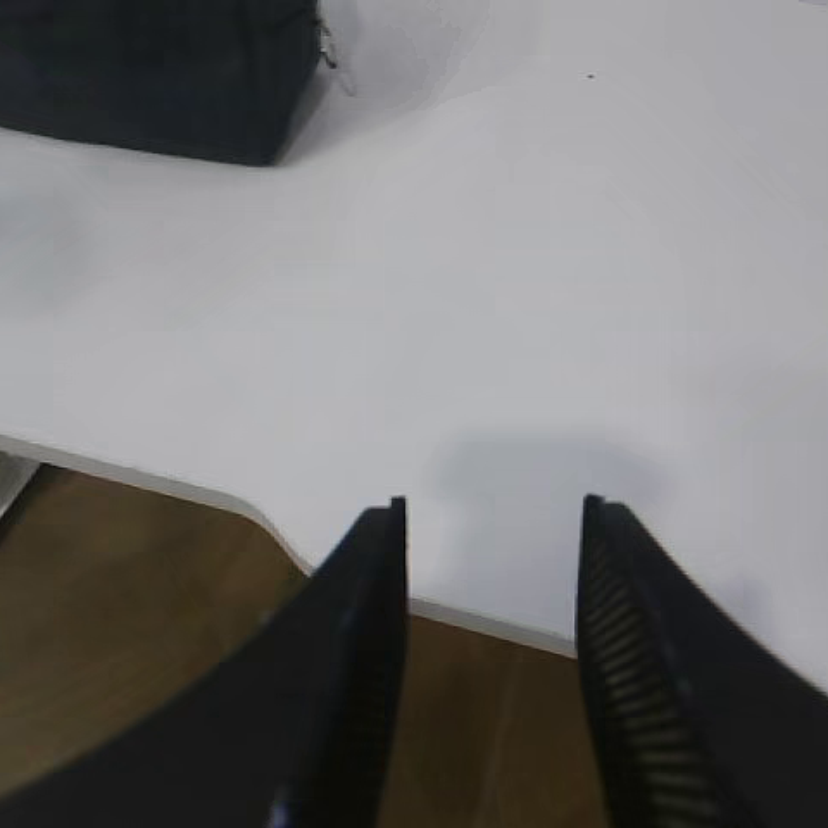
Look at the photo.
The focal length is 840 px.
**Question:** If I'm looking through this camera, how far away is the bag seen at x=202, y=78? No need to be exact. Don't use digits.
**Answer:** Nineteen inches.

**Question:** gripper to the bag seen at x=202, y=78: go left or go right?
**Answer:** Left.

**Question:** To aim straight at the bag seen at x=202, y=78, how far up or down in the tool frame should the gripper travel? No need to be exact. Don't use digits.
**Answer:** Up by one inch.

